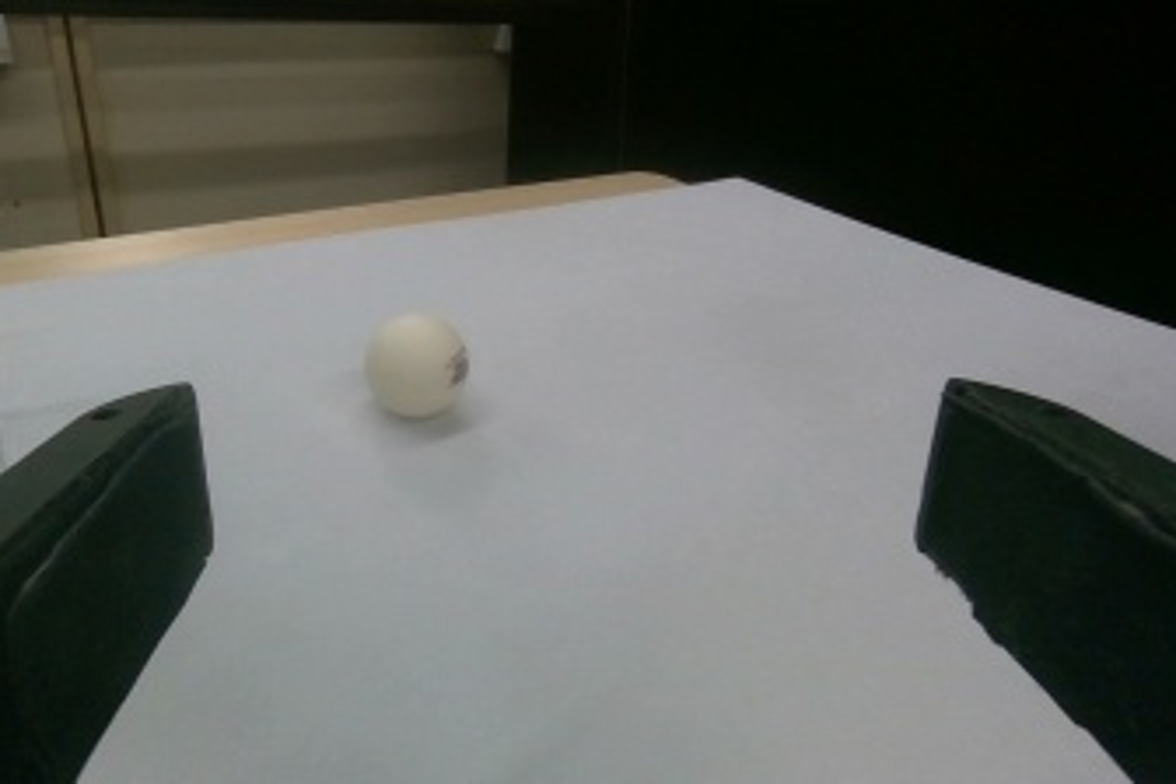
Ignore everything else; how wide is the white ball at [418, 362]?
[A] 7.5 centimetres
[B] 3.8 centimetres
B
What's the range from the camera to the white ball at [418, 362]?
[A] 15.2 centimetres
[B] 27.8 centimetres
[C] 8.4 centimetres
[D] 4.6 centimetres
B
